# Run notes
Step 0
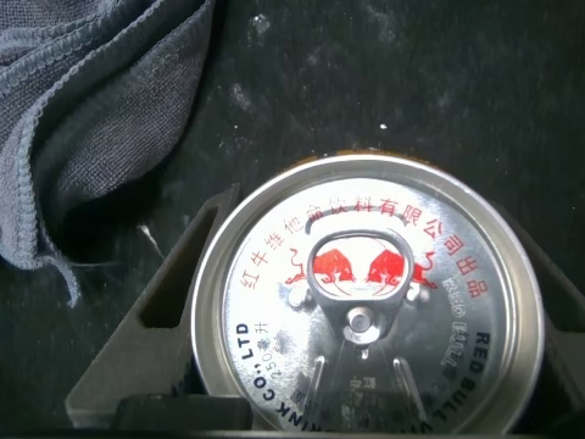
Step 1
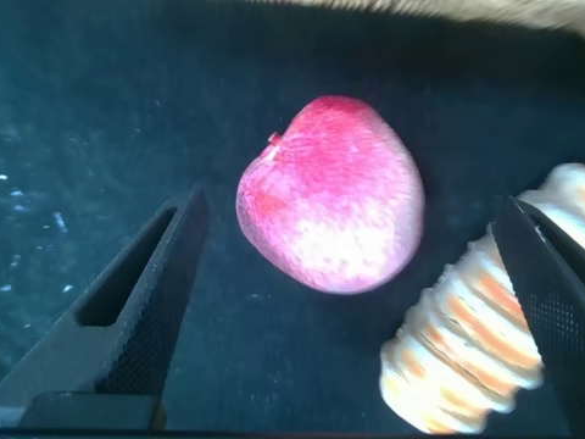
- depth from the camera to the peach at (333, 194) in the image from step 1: 12 centimetres
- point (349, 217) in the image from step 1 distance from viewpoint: 12 centimetres
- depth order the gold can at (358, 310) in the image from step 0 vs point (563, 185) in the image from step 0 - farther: point (563, 185) in the image from step 0
